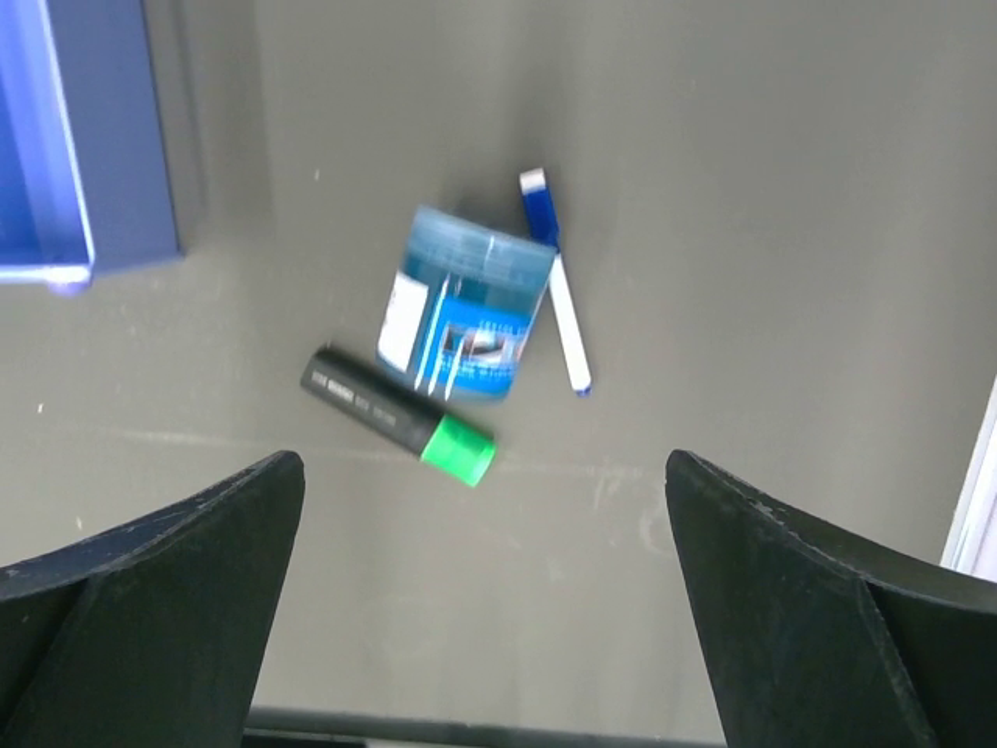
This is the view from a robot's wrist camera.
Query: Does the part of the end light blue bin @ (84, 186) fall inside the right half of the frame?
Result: No
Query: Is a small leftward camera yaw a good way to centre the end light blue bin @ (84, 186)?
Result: Yes
